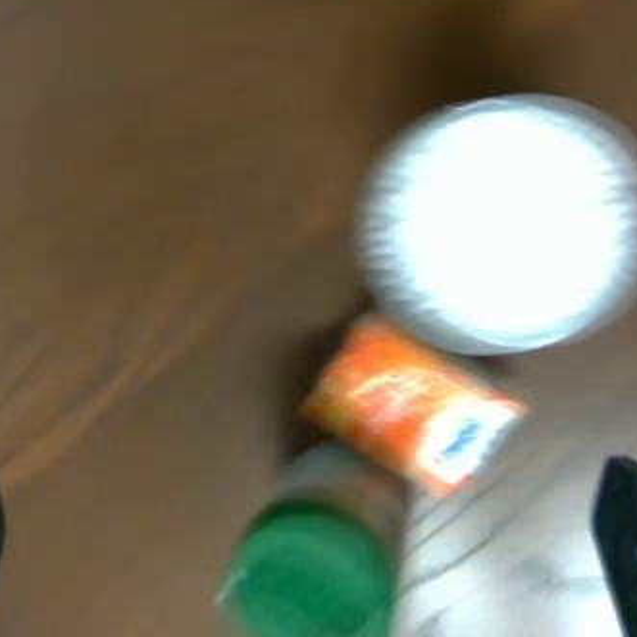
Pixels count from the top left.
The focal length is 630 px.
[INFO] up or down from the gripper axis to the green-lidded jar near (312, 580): down
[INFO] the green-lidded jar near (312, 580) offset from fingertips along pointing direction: 0.09 m
